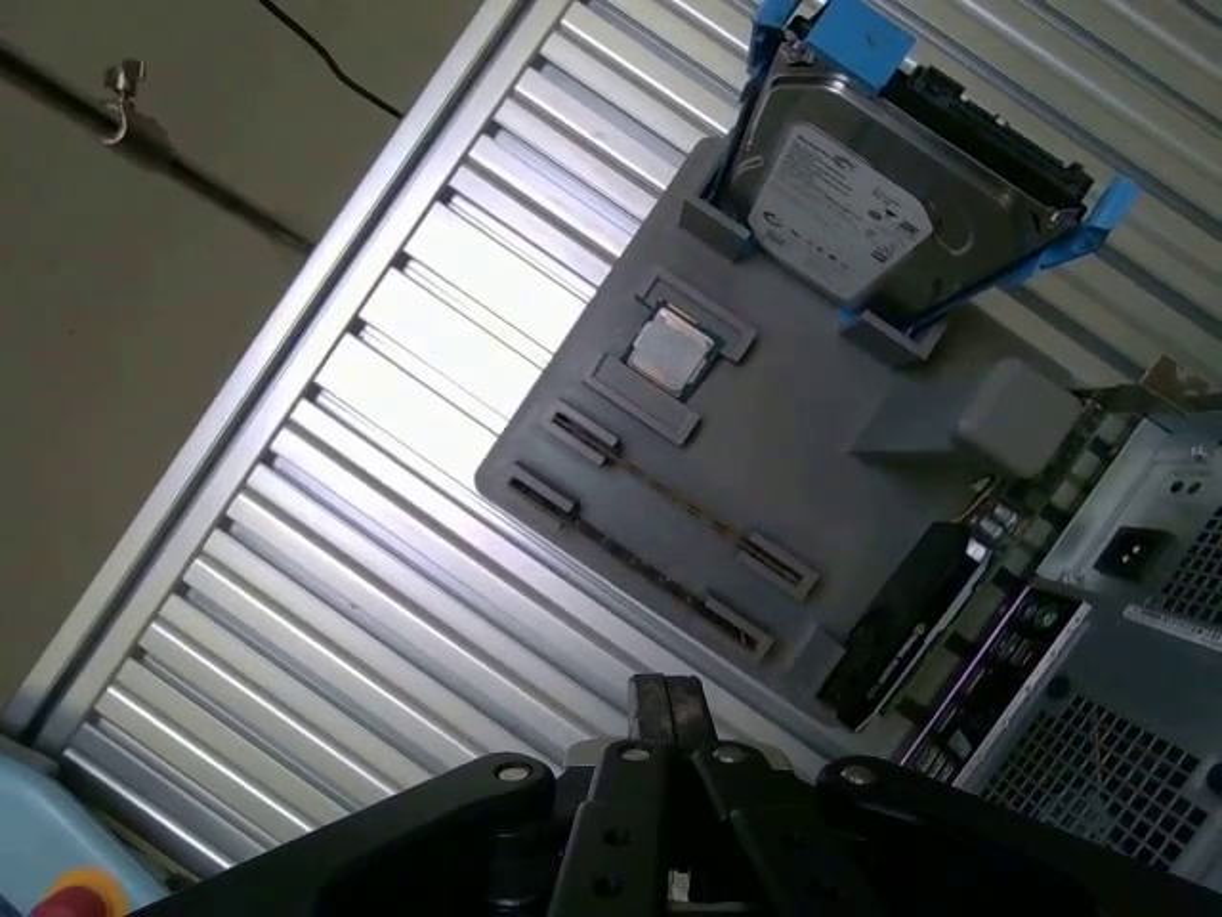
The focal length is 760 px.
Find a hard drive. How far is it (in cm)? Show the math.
Position in the image: (898, 195)
Opposite edges: (757, 99), (1006, 265)
Size in the image = √((1006 − 757)² + (265 − 99)²) = 299 px
Real size ≈ 9.7 cm
Depth = focal length × real size ÷ size in the image = 760 × 9.7 ÷ 299 = 24.7 cm
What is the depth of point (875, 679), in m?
0.291
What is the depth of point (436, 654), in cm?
37.4
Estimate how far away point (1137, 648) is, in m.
0.271
